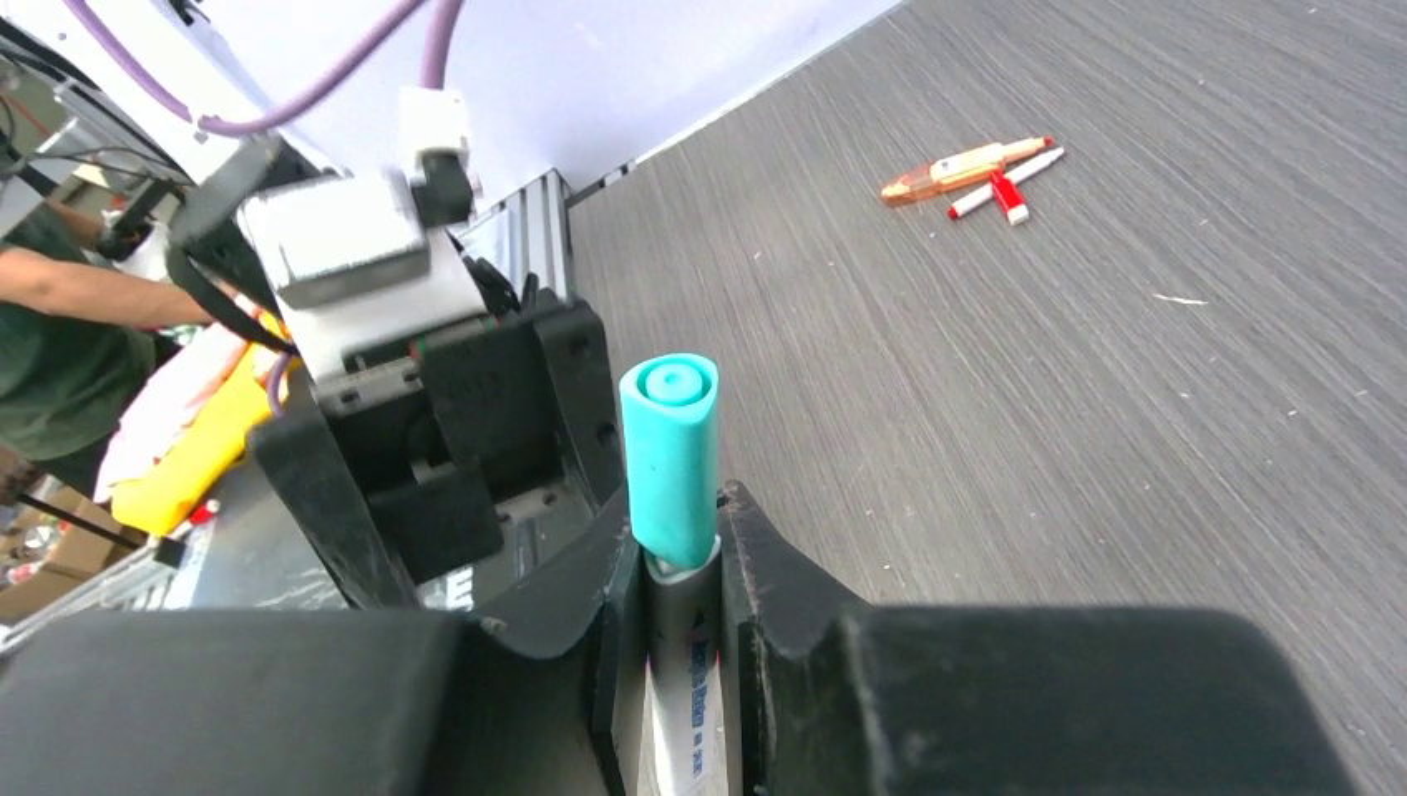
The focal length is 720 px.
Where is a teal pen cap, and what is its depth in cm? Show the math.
Location: (671, 382)
Edge pixels: (626, 461), (715, 461)
Span in pixels = 715 − 626 = 89 px
Physical span ≈ 1.2 cm
Depth = focal length × physical span / span in pixels = 720 × 1.2 / 89 = 9.7 cm
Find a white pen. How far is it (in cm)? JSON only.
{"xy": [1037, 165], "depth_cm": 47.4}
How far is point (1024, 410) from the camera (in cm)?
39.3
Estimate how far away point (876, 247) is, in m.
0.51
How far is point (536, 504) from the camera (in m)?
0.29
